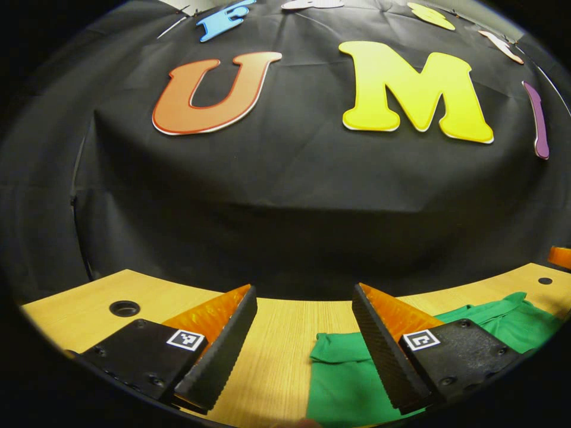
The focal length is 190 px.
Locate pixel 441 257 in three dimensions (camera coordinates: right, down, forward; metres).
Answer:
(0.339, 0.109, 0.305)

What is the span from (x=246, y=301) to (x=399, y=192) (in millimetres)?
329

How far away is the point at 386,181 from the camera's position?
0.311 m

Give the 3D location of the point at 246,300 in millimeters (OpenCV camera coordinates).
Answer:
(-29, 66, 117)

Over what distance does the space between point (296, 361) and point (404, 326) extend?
0.729 feet

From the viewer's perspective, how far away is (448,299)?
22.0cm

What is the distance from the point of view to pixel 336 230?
34.2cm

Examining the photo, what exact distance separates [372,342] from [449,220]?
0.360 meters

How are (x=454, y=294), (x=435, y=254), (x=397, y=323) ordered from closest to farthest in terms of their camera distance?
(x=397, y=323) → (x=454, y=294) → (x=435, y=254)

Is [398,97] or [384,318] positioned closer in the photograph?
[384,318]

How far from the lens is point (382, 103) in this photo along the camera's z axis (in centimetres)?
28.9

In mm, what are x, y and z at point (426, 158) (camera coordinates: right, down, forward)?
(278, -132, 292)

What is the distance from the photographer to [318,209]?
0.335 m

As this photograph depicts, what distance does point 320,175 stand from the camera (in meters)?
0.331

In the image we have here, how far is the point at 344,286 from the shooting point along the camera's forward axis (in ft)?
1.194

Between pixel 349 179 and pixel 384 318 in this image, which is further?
pixel 349 179

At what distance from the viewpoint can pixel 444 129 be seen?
267 millimetres

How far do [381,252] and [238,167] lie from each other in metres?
0.337

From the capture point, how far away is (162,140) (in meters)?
0.339

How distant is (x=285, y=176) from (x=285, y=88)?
0.709 ft

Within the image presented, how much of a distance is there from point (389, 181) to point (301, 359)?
1.229 ft

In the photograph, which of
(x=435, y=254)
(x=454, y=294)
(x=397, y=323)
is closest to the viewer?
(x=397, y=323)
